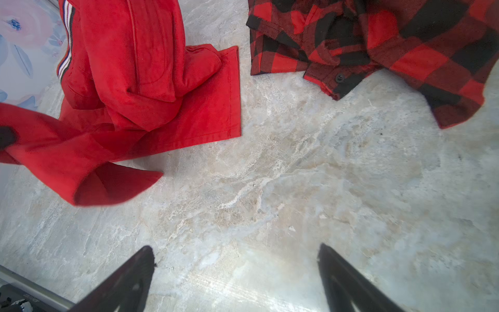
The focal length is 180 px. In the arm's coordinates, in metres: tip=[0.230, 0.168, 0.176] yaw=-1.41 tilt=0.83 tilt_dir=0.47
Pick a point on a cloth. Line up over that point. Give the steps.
Cloth: pixel (434, 40)
Going straight down, the gripper lands at: (272, 230)
Gap right in the image ~ 0.191 m
Gap up in the image ~ 0.187 m
Image right, in the arm's axes = (cos(yaw), sin(yaw)) = (cos(-1.41), sin(-1.41)) = (0.160, -0.987)
Image up, in the arm's axes = (-sin(yaw), cos(yaw)) = (0.987, 0.160)
Move = gap right * image right + gap up * image up = 0.191 * (0.160, -0.987) + 0.187 * (0.987, 0.160) = (0.215, -0.159) m
New position = tip + move = (0.230, 0.168) + (0.215, -0.159) = (0.445, 0.009) m
Length of the move = sqrt(0.215**2 + (-0.159)**2) = 0.267 m
Lined up before the move (within 0.02 m)? 0.267 >= 0.02, so no
